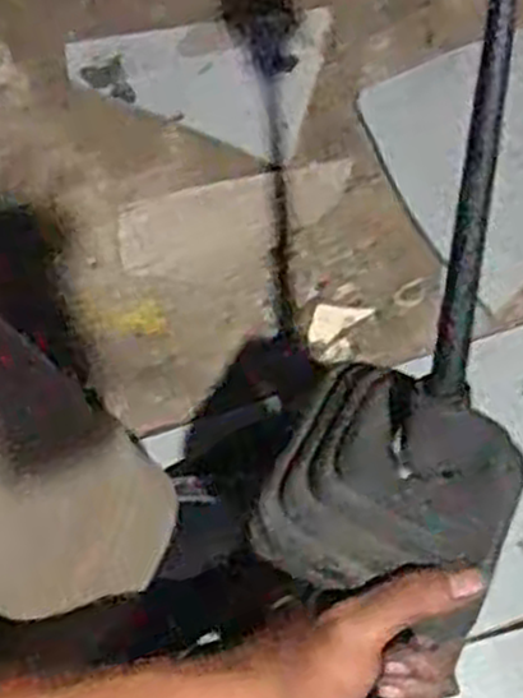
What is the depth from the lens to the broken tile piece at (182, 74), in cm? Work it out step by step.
Opposite edges: (64, 58), (332, 24)
Real span across the line of sight ≈ 20.6 cm
Apparent span = √((332 − 64)² + (58 − 24)²) = 270 px
Focal length ≈ 1000 px
Distance = focal length × real span / apparent span = 1000 × 20.6 / 270 = 76.3 cm
